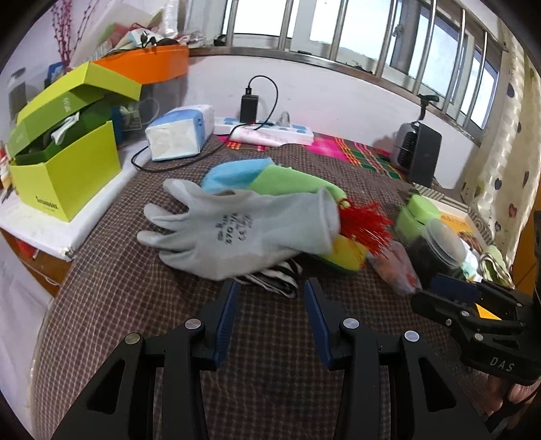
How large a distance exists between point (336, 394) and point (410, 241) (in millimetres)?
211

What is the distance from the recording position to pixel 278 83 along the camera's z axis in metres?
0.452

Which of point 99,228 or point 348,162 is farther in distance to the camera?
point 348,162

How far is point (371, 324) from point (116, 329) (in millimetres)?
224

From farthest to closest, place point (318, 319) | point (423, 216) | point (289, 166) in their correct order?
point (289, 166) → point (423, 216) → point (318, 319)

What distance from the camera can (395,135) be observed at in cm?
51.6

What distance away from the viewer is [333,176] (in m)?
0.327

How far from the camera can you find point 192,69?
0.417 metres

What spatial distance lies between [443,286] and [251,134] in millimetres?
407

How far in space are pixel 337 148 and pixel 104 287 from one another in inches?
21.07

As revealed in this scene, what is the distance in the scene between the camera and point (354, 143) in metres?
0.540

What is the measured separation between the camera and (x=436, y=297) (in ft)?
0.366

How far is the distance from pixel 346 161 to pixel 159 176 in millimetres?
375

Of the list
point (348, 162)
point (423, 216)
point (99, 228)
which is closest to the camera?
point (99, 228)

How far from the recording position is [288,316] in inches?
6.40

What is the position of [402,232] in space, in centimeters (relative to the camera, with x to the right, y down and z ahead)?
(18.5, 0.4, 24.9)

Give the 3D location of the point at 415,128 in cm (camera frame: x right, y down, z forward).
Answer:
(36.1, -25.2, 37.7)

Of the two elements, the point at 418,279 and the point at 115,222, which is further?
the point at 115,222

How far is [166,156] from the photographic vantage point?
0.293m

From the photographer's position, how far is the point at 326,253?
0.154 meters

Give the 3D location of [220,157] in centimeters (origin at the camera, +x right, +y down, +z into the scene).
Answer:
(-7.9, -11.6, 31.5)

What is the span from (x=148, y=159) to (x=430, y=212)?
0.460 metres
